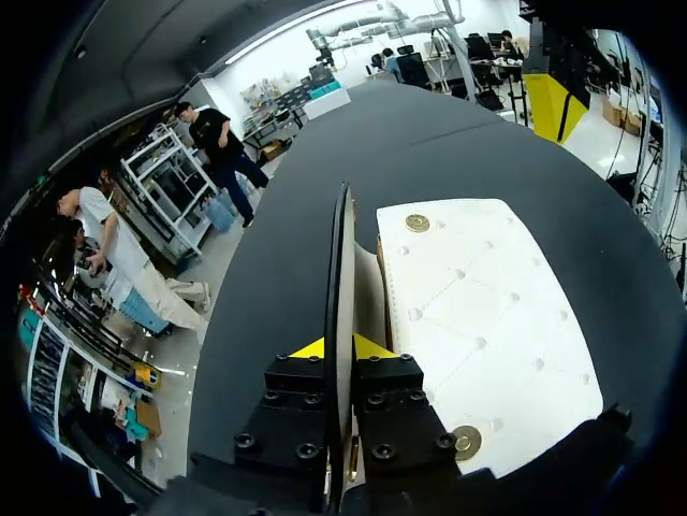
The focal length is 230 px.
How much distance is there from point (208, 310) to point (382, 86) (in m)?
2.512

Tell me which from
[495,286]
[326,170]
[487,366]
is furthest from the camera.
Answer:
[326,170]

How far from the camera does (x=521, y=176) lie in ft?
0.805

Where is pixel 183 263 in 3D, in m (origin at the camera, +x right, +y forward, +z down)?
(-2.494, 2.906, 0.116)

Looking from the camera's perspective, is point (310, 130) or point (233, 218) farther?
point (233, 218)

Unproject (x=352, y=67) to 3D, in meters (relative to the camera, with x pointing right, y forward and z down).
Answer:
(0.208, 3.763, -4.204)

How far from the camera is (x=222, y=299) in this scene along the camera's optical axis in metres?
0.378

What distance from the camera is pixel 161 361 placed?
1.646m

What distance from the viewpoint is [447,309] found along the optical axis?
12.6cm

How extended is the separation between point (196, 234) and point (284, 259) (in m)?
3.844

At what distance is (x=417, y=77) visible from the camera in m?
3.020

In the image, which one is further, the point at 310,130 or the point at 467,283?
the point at 310,130

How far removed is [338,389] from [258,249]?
40.4cm

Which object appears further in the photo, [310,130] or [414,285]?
[310,130]

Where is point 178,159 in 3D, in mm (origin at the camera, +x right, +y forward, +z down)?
(-3315, 3388, -1948)

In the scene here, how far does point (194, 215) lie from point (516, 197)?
4381mm

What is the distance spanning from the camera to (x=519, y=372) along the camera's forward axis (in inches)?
3.52

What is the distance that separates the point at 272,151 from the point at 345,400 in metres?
5.242

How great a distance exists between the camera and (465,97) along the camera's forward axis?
58.01 inches

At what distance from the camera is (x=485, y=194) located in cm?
26.0

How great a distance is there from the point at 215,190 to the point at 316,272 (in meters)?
4.214

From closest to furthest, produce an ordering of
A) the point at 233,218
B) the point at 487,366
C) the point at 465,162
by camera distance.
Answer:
the point at 487,366 < the point at 465,162 < the point at 233,218

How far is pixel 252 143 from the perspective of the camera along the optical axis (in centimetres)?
459.1
